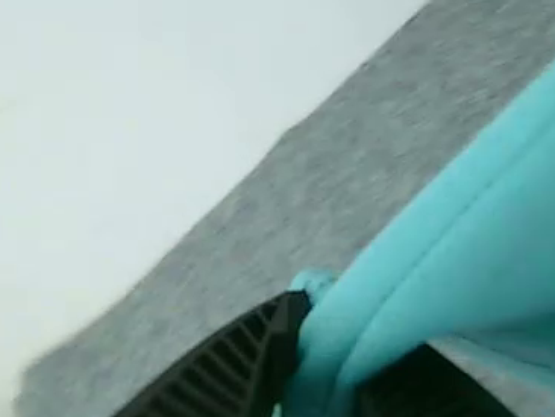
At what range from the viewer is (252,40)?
0.48m

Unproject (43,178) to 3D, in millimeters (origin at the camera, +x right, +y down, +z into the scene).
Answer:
(-163, -22, 503)

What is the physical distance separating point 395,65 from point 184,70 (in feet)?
0.50

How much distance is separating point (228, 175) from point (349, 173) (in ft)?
0.38

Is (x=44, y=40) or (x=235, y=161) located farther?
(x=235, y=161)

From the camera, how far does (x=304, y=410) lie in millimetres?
120

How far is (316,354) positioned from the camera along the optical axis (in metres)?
0.12

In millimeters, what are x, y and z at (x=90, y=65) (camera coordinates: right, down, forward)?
(-119, -92, 454)

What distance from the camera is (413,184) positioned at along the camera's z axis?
45.1 centimetres

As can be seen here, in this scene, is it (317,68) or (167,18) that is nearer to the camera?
(167,18)

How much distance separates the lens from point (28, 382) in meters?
0.66

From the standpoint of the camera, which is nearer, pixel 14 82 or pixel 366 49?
pixel 14 82

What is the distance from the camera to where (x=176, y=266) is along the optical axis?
0.58 m

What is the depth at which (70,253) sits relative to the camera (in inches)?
22.17

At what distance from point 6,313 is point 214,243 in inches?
6.94

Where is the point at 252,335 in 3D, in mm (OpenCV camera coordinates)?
(-4, 22, 121)

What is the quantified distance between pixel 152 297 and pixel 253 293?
11.5 cm

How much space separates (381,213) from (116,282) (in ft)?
0.84

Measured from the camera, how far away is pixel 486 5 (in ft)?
1.52

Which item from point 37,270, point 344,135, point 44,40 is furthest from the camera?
point 37,270

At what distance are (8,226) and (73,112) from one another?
0.354 feet

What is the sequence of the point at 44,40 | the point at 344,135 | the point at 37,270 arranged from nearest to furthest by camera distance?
1. the point at 44,40
2. the point at 344,135
3. the point at 37,270

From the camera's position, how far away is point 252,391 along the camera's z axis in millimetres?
104
